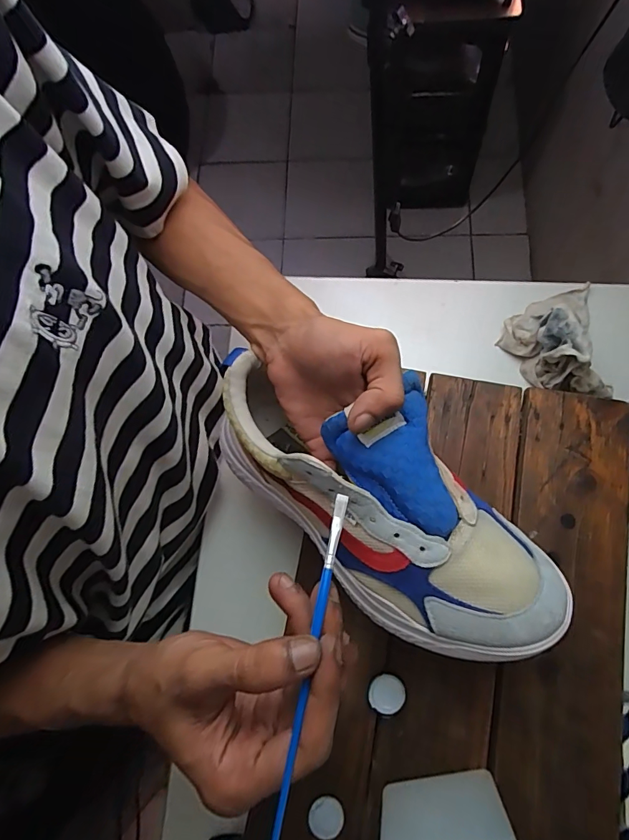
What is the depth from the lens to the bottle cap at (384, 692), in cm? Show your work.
Opposite edges: (386, 673), (386, 716)
Actual span across the line of sight ≈ 3.5 cm
Span in the image = 716 - 673 = 43 px
Focal length ≈ 430 px
Distance = focal length · actual span / span in the image = 430 · 3.5 / 43 = 35.0 cm
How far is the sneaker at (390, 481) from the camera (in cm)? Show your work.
Opposite edges: (245, 349), (533, 657)
Actual span across the line of sight ≈ 28.9 cm
Span in the image = √((533 - 245)² + (657 - 349)²) = 422 px
Distance = focal length · actual span / span in the image = 430 · 28.9 / 422 = 29.4 cm
